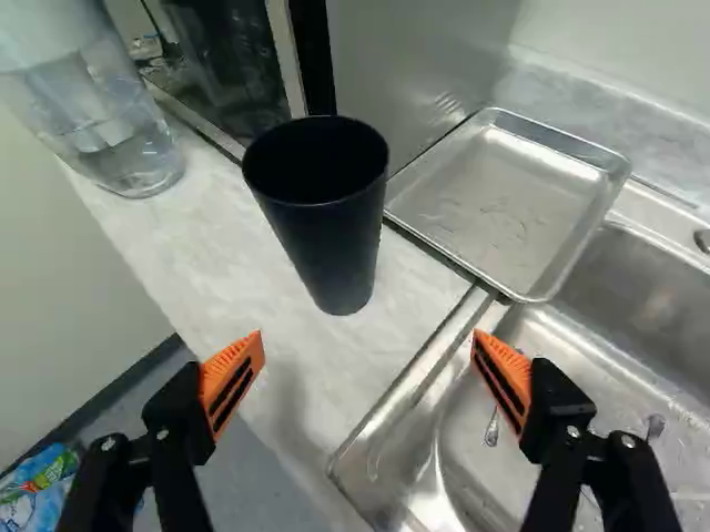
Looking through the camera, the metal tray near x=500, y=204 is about 36.5 cm away.
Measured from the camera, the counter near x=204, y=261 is 33.2 cm away.
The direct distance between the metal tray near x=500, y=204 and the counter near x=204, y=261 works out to 39.9 cm.
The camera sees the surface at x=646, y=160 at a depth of 38.0 cm.
